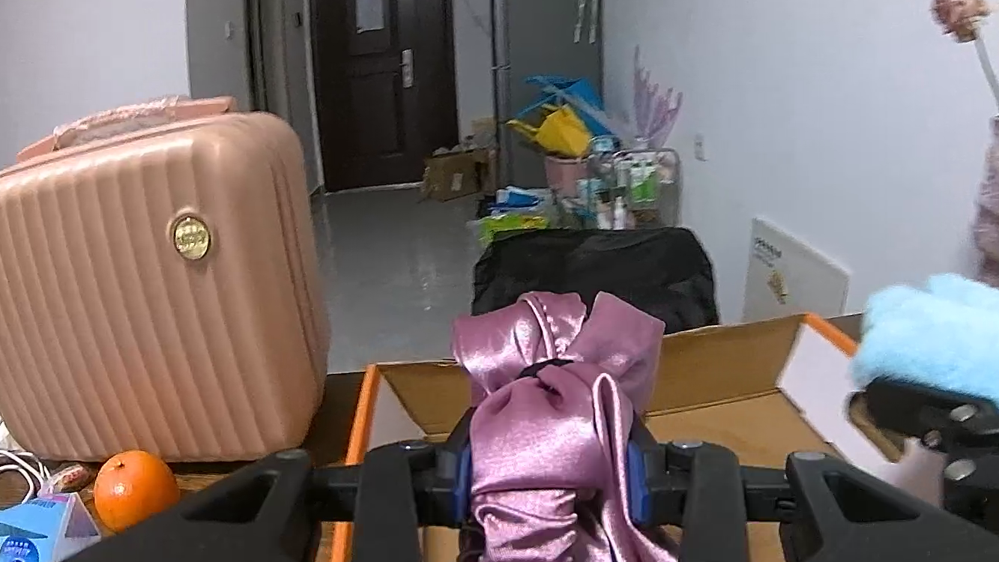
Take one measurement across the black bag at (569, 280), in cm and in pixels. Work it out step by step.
Real size ≈ 48.8 cm
Edges: (474, 280), (713, 280)
Size in pixels = 713 - 474 = 239 px
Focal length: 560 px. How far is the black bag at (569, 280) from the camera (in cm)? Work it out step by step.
Depth = focal length × real size / size in pixels = 560 × 48.8 / 239 = 114.3 cm
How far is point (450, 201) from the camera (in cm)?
396.3
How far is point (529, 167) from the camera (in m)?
2.872
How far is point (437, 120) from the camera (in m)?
4.371
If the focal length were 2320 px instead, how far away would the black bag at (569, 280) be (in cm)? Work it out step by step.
Depth = focal length × real size / size in pixels = 2320 × 48.8 / 239 = 473.7 cm
